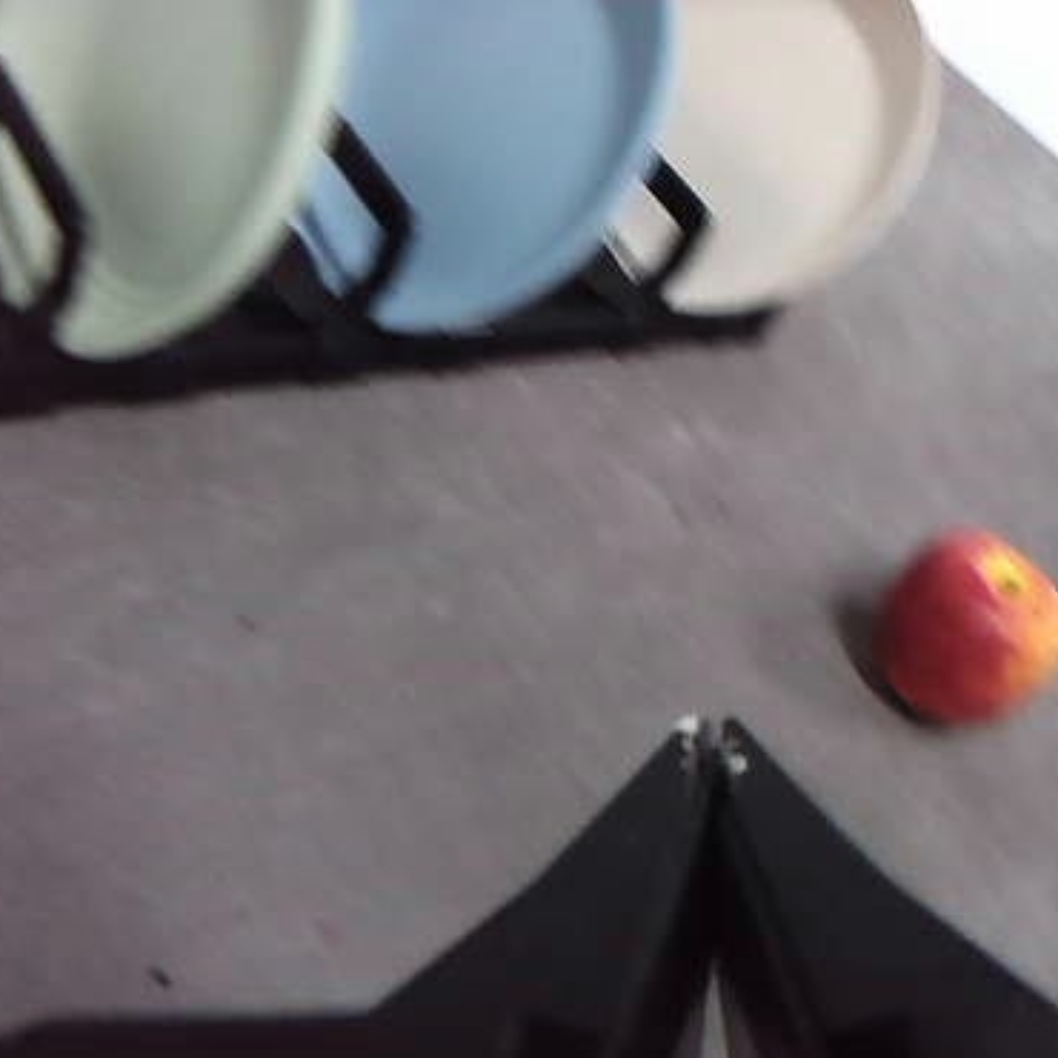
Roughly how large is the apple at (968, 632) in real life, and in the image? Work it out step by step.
Actual size ≈ 7.4 cm
Edges: (902, 699), (1033, 567)
Size in pixels = sqrt((1033 - 902)^2 + (699 - 567)^2) = 186 px
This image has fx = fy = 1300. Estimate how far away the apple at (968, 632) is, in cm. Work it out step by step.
Distance from the camera = focal length * actual size / size in pixels = 1300 * 7.4 / 186 = 51.7 cm
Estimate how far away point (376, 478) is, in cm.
49.3
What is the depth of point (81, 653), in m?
0.39
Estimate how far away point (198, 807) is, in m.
0.37
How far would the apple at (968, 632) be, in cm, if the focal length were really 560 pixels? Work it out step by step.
Distance from the camera = focal length * actual size / size in pixels = 560 * 7.4 / 186 = 22.3 cm
